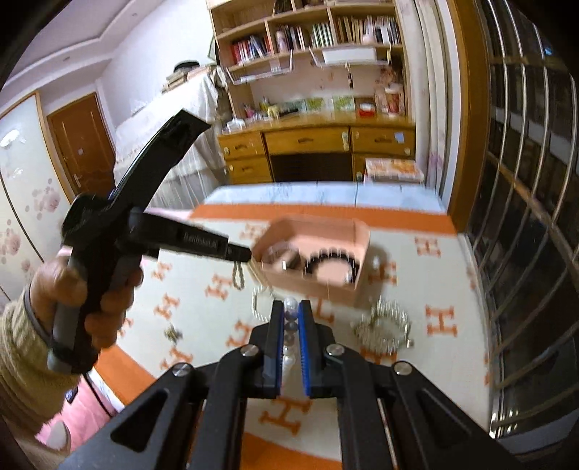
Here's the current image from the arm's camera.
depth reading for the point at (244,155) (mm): 1287
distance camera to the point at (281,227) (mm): 404
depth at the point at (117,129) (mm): 1631
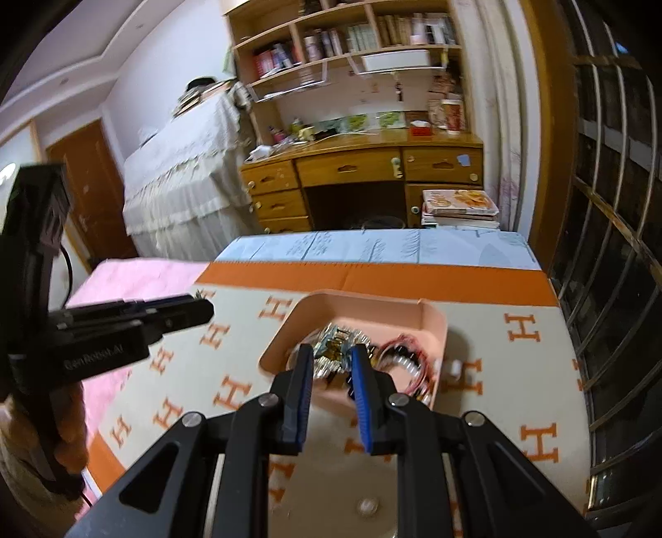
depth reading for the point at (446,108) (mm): 842
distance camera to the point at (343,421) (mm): 225
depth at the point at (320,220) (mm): 1343
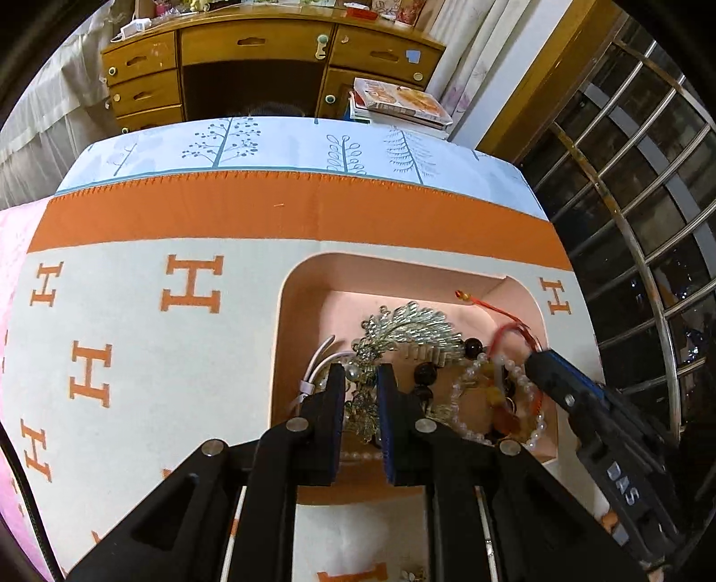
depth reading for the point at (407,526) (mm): 133
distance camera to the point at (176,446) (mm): 123
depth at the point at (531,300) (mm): 168
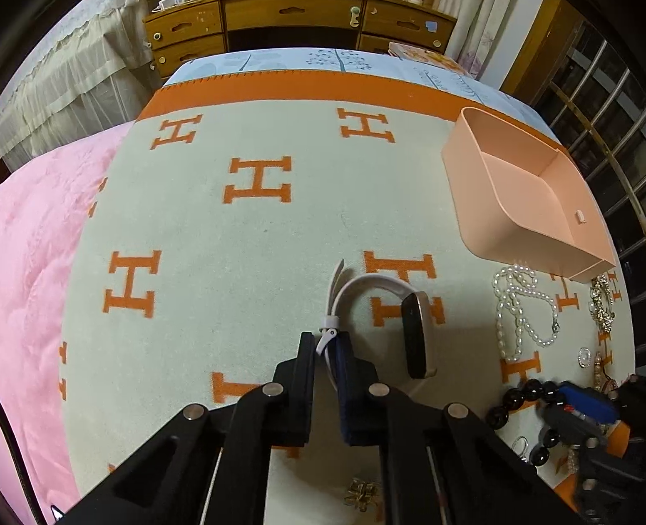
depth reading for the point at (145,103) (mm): 768
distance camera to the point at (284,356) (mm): 123
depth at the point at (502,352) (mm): 129
